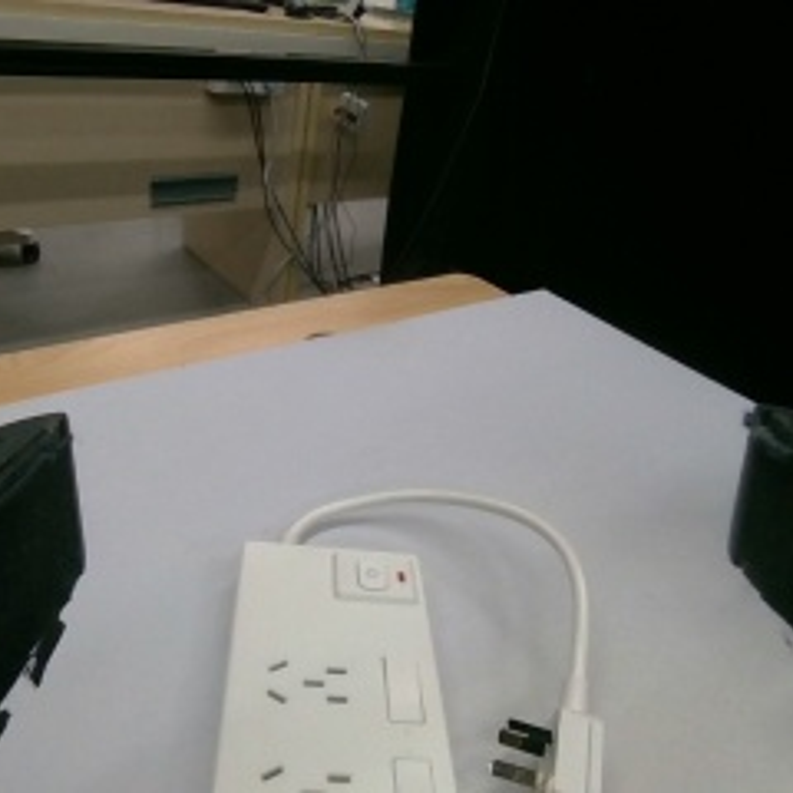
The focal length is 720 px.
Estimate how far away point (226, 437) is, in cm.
44.3
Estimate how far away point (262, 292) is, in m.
1.844
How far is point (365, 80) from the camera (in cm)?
129.0
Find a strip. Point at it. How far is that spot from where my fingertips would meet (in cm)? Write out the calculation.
Where the fingertips would meet: at (392, 444), depth ~ 11.4 cm
Strip: at (335, 679), depth ~ 28.1 cm
Ahead = object depth - fingertip depth = 28.1 - 11.4 = 16.7 cm
Right of the fingertips ~ -0.8 cm
Down from the fingertips ~ 10.3 cm
Distance = sqrt(ahead**2 + right**2 + down**2) = sqrt(16.7**2 + (-0.8)**2 + 10.3**2) = 19.6 cm
